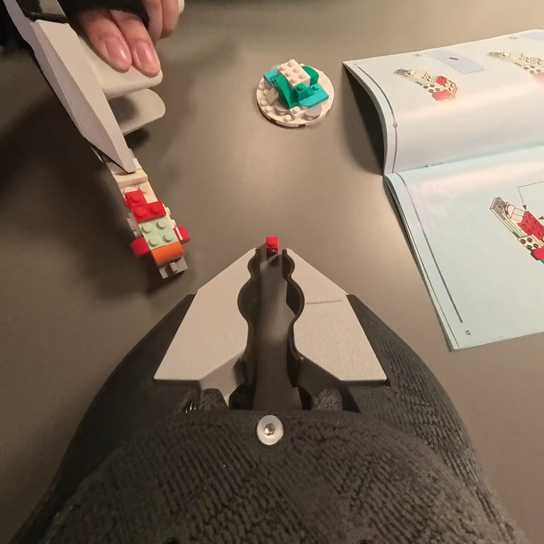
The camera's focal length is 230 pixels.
Q: Which is closer: the long lego assembly located at (153, 226), the open instruction booklet located at (459, 188)?
1. the open instruction booklet
2. the long lego assembly
A: 2
Q: Which has the lower depth value, the point at (463, 281) or the point at (335, 7)?
1. the point at (463, 281)
2. the point at (335, 7)
A: 1
Q: Which is the more distant of the point at (8, 54) and the small red brick located at (271, 243)?
1. the point at (8, 54)
2. the small red brick located at (271, 243)
A: 1
Q: Which is further into the scene, the point at (195, 529) or the point at (446, 206)?
1. the point at (195, 529)
2. the point at (446, 206)
A: 2
